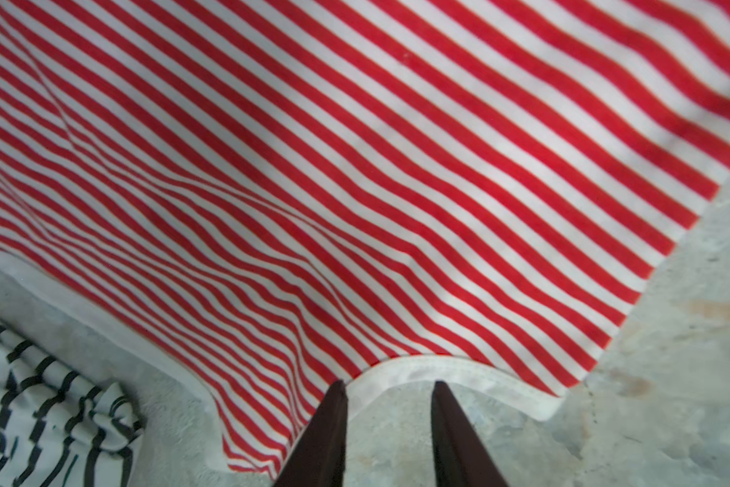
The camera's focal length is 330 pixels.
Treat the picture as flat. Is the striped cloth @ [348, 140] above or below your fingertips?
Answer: The striped cloth @ [348, 140] appears above the fingertips in the picture.
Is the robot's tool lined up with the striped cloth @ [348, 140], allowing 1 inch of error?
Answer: Nope.
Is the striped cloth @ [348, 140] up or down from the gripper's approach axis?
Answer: Shift up.
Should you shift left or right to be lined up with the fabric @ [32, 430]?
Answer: It's left for the fabric @ [32, 430].
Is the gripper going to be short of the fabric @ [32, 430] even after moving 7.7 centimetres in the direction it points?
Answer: Nope.
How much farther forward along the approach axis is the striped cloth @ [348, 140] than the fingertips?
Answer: The striped cloth @ [348, 140]: 0.060 metres.
